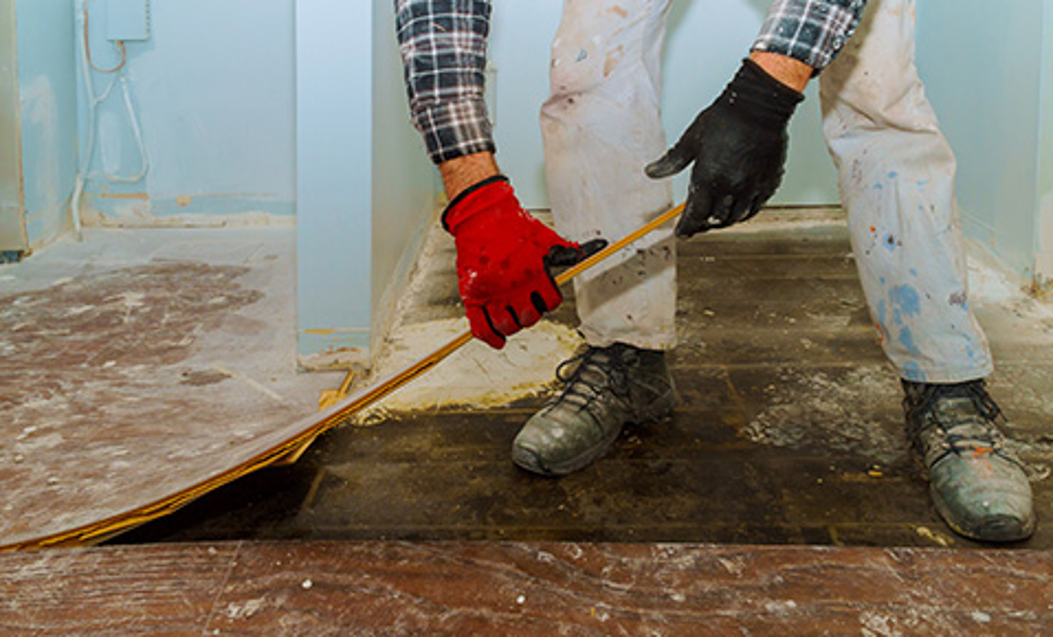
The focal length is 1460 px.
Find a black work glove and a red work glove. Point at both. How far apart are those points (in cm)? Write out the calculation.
Black work glove: pixel (733, 152), depth ≈ 144.7 cm
Red work glove: pixel (504, 260), depth ≈ 148.7 cm
Offset across the image ≈ 25.0 cm
Depth offset = 148.7 − 144.7 = 4.0 cm
Distance = √(offset across the image² + depth offset²) = √(25.0² + 4.0²) = 25.3 cm
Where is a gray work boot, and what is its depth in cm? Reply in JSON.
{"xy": [594, 407], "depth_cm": 174.3}
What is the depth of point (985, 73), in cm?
252.9
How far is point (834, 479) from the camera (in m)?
1.642
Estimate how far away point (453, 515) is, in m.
1.584
